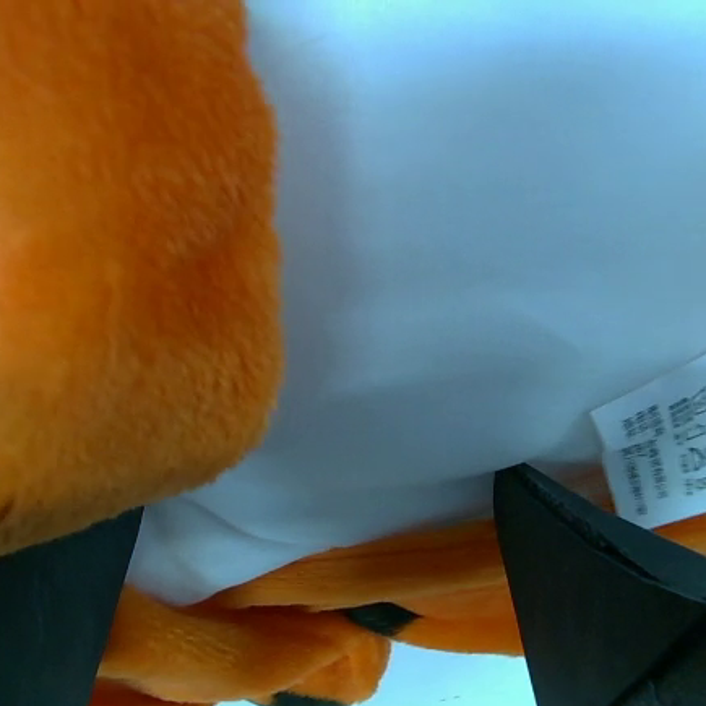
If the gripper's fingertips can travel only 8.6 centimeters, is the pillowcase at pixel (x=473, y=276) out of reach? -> no
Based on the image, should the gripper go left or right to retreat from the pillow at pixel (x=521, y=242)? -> left
